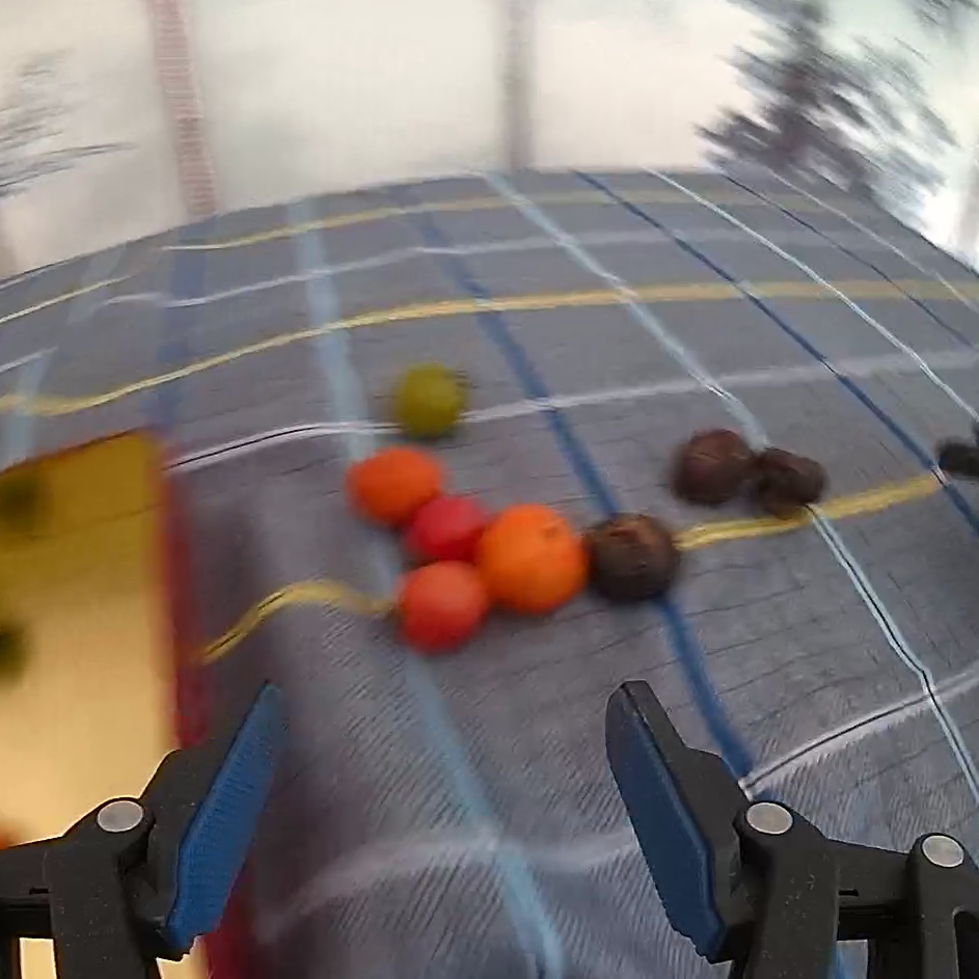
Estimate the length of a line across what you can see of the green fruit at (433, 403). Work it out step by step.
Real size: about 3.4 cm
Opposite edges: (396, 388), (461, 416)
Size in pixels = sqrt((461 - 396)^2 + (416 - 388)^2) = 71 px
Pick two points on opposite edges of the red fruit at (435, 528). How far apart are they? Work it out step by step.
Real size: about 3.0 cm
Opposite edges: (407, 528), (484, 528)
Size in pixels = 484 - 407 = 77 px
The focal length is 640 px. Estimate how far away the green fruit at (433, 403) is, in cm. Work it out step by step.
Depth = focal length * real size / size in pixels = 640 * 3.4 / 71 = 30.6 cm
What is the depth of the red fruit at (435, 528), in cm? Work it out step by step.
Depth = focal length * real size / size in pixels = 640 * 3.0 / 77 = 24.9 cm
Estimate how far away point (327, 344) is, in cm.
38.1
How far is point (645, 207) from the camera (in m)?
0.557
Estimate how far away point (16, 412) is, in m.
0.331
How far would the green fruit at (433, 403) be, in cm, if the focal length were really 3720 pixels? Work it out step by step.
Depth = focal length * real size / size in pixels = 3720 * 3.4 / 71 = 178.1 cm
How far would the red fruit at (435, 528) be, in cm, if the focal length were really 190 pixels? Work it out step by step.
Depth = focal length * real size / size in pixels = 190 * 3.0 / 77 = 7.4 cm
